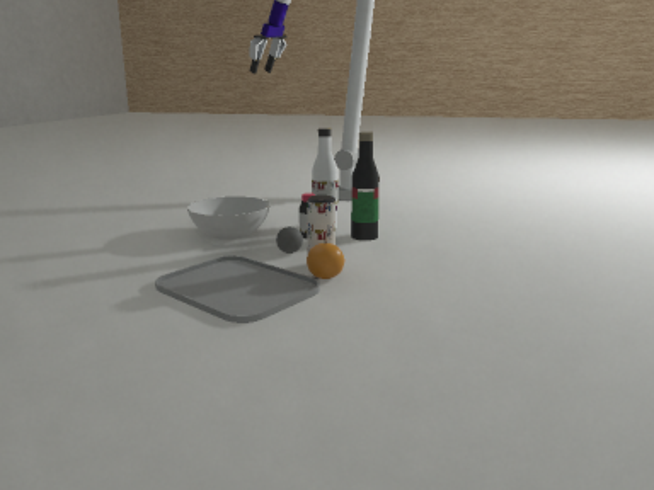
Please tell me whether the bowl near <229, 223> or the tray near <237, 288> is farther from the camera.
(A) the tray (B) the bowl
B
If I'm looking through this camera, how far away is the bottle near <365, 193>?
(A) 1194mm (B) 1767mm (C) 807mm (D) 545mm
A
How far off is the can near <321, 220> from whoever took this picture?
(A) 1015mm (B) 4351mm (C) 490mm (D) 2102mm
A
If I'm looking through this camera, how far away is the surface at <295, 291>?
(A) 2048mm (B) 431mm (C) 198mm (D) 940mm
D
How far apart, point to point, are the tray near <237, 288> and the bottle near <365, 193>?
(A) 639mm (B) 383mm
B
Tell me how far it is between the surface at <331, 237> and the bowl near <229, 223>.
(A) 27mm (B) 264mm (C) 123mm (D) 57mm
B
